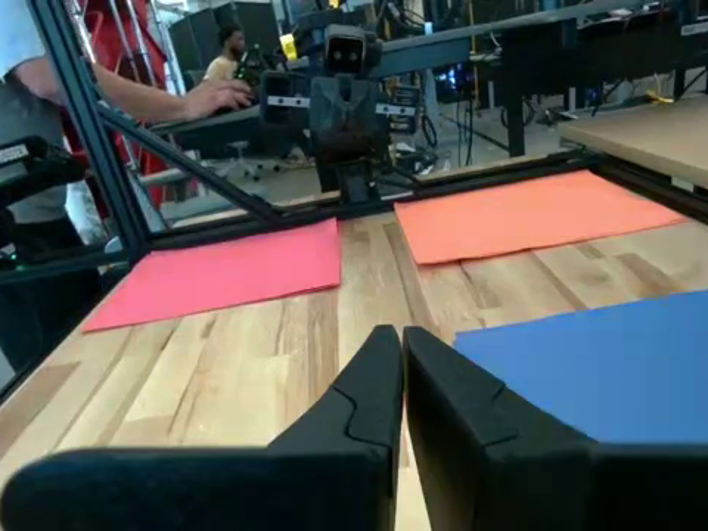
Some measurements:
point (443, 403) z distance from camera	3 in
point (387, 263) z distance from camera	23 in
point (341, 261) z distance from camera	24 in
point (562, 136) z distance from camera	40 in
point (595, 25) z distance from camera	45 in
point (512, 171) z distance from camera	31 in
